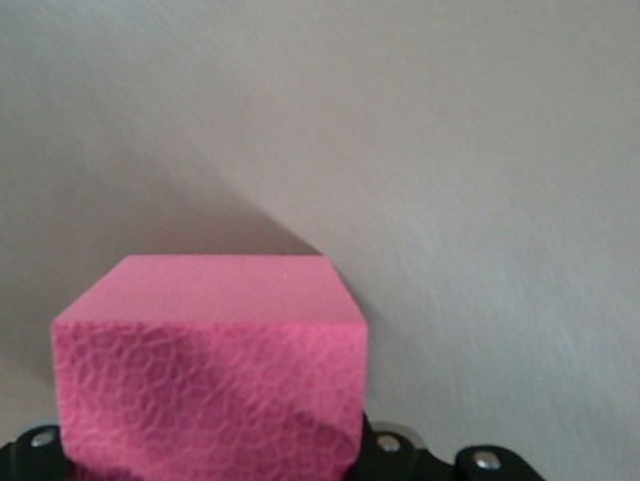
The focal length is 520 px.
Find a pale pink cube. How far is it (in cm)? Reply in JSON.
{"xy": [209, 371], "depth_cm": 9.5}
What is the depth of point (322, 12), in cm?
15.0
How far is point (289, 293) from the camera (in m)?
0.11
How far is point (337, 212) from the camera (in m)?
0.16
